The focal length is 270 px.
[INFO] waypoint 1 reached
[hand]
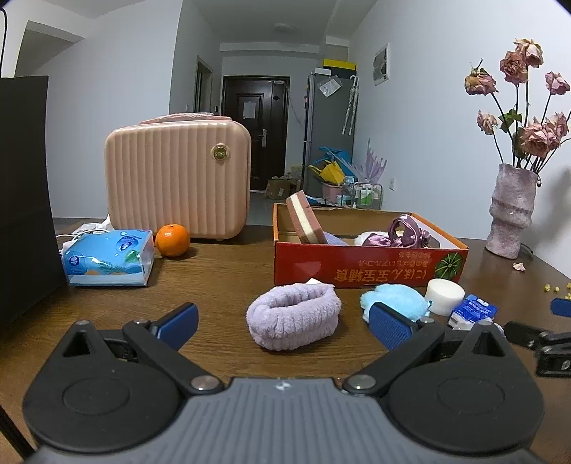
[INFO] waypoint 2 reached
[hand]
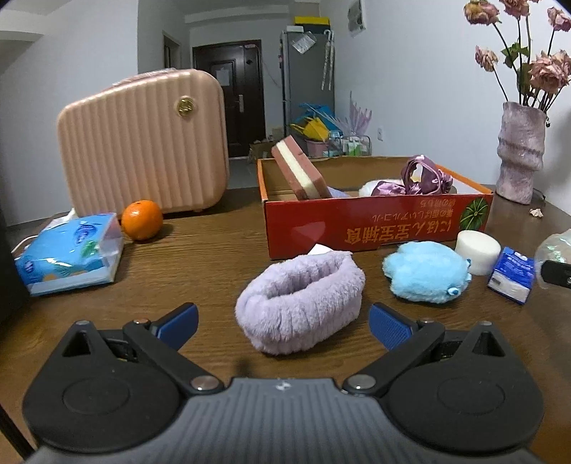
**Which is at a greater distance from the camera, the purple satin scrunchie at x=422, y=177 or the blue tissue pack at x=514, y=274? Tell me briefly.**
The purple satin scrunchie, by depth.

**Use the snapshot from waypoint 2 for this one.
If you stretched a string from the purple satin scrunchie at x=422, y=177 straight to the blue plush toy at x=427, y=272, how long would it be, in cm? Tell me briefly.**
About 13.4 cm, straight-line.

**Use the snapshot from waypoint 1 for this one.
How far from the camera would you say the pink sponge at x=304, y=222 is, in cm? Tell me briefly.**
About 37.0 cm.

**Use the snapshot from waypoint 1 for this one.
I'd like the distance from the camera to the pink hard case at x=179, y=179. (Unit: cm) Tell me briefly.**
47.4 cm or so.

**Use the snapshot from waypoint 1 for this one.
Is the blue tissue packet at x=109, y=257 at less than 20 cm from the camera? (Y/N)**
N.

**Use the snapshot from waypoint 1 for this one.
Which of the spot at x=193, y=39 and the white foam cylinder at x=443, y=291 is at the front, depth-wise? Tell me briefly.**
I'd say the white foam cylinder at x=443, y=291.

